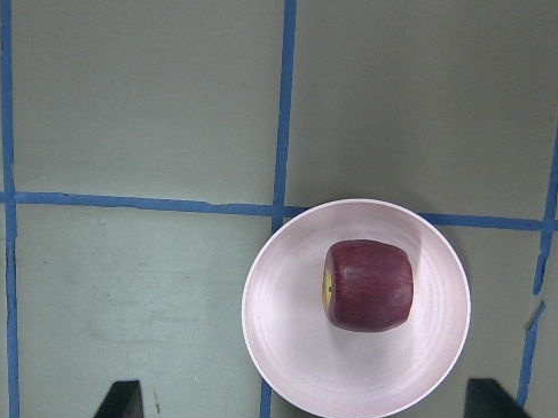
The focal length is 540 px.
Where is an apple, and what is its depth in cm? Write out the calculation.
Position in the image: (369, 285)
Edge pixels: (367, 239), (367, 332)
Size in pixels = 332 − 239 = 93 px
Actual size ≈ 7.2 cm
Depth = focal length × actual size ÷ size in pixels = 540 × 7.2 ÷ 93 = 41.8 cm
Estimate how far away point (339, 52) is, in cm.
44.5
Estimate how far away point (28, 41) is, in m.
0.448
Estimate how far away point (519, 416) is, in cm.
12.0
